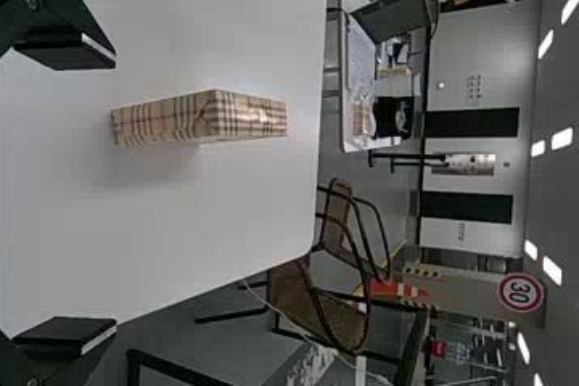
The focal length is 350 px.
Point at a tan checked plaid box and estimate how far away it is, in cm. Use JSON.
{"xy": [214, 116], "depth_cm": 23.0}
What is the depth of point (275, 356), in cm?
264.3
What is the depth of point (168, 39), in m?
0.316
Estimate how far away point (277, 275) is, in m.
1.613
